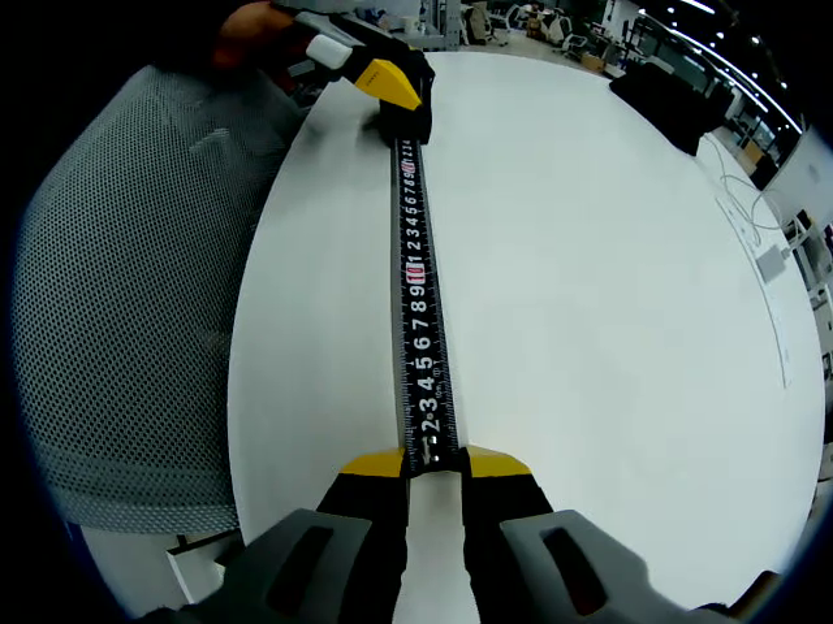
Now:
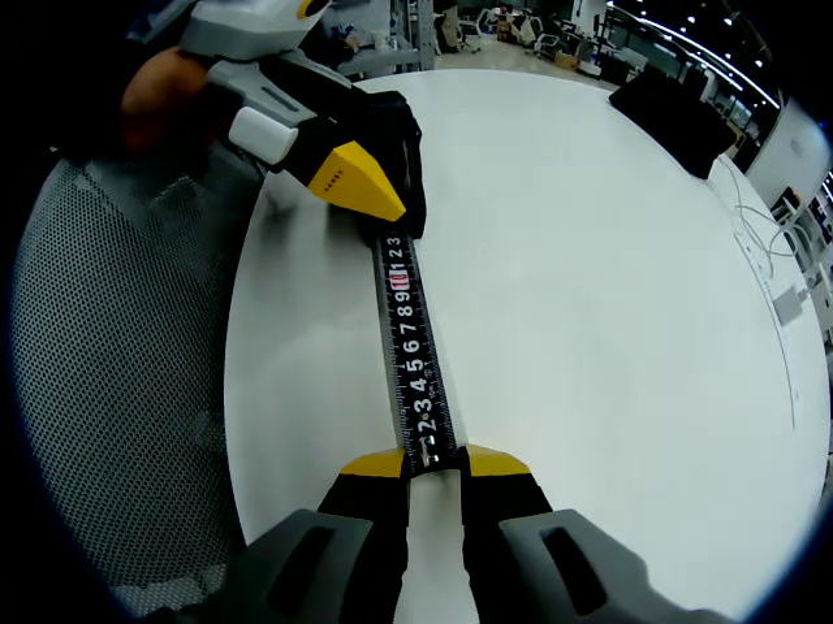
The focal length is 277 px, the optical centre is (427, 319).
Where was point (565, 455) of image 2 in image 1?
[533, 280]
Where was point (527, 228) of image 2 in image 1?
[509, 145]
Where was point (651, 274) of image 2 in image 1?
[615, 188]
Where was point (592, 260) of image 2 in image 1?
[560, 169]
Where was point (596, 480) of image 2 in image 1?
[565, 311]
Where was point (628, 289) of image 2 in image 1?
[590, 190]
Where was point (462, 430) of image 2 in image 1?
[445, 247]
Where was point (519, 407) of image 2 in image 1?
[492, 238]
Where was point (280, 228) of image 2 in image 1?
[320, 139]
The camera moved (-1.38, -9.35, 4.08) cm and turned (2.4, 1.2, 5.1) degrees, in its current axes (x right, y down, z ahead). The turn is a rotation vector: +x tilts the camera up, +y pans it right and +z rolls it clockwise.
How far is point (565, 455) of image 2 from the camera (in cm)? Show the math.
Same point in image 1: (533, 280)
Lens distortion: too large to triangulate
Depth by eye ≈ 11.9 cm
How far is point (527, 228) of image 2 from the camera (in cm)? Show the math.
Same point in image 1: (509, 145)
Lens distortion: too large to triangulate
Depth by eye ≈ 17.7 cm
